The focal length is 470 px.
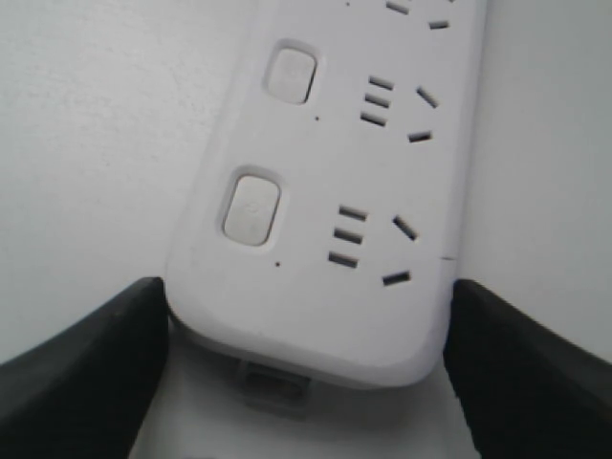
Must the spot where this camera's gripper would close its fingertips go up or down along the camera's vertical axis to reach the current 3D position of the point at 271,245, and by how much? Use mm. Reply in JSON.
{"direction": "up", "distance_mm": 24}

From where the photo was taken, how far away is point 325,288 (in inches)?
4.01

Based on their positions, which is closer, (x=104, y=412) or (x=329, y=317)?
(x=104, y=412)

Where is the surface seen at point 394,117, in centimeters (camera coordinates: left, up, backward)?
(-2.3, 2.3, -11.9)

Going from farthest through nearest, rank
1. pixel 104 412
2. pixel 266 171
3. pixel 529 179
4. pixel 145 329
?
1. pixel 529 179
2. pixel 266 171
3. pixel 145 329
4. pixel 104 412

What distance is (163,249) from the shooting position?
13.2 cm

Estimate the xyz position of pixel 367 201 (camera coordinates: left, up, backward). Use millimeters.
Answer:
(-15, 2, -110)

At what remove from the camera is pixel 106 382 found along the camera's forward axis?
0.229 feet

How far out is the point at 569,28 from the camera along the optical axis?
19.4cm

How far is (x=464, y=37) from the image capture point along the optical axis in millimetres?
134

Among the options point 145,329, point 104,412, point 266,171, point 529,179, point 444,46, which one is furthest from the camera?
point 529,179

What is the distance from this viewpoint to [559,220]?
0.161 metres

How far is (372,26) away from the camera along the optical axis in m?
0.128

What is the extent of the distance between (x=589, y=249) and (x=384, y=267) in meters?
0.095

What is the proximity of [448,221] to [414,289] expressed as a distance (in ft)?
0.063

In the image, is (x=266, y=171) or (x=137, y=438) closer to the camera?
(x=137, y=438)

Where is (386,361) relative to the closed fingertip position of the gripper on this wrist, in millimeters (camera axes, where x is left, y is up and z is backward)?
(-16, 0, 20)

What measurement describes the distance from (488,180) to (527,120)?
3.2 centimetres

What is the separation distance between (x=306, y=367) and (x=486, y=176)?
99 millimetres

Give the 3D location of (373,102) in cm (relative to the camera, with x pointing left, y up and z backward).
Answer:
(-1.8, 2.7, -12.1)

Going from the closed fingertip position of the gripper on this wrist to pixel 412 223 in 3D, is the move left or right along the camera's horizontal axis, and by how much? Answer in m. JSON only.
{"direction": "right", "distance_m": 0.024}

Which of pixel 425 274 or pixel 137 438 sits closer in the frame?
pixel 137 438

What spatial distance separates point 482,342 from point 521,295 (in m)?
0.073

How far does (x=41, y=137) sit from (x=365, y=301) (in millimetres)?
104

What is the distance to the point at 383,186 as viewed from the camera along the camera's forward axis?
0.367 feet

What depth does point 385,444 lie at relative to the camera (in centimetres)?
12.6

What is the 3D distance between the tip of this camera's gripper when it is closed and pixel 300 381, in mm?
14
